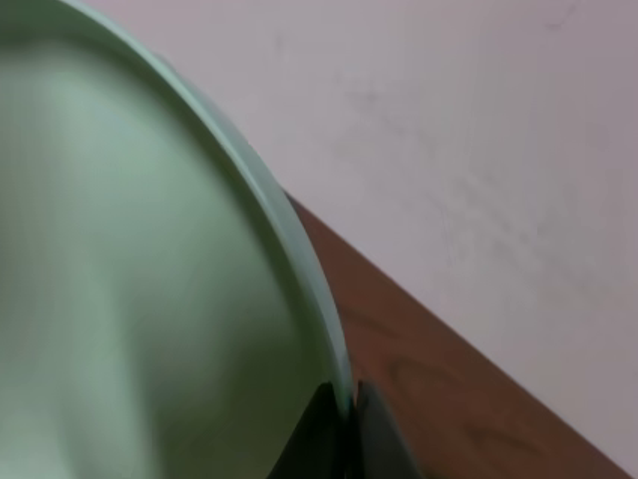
**What's the range from the camera to the surface at column 519, row 166? Round it.**
The distance between the lens and the surface at column 519, row 166 is 17 inches.

**Tell me how far into the scene the surface at column 506, row 308 sits, measured from the camera. Round it.**
The camera sees the surface at column 506, row 308 at a depth of 20 inches.

**How much depth separates the surface at column 89, row 445 from the surface at column 559, row 29? Round it.**
With the surface at column 89, row 445 set to zero depth, the surface at column 559, row 29 sits at 8 inches.

**Checking: how far is the surface at column 562, row 163 from my camera right now? Round it.**
The surface at column 562, row 163 has a depth from the camera of 16 inches.

**What's the spatial distance between the surface at column 593, row 439 and the surface at column 161, row 38? Round it.**
The surface at column 593, row 439 and the surface at column 161, row 38 sit about 25 inches from each other.

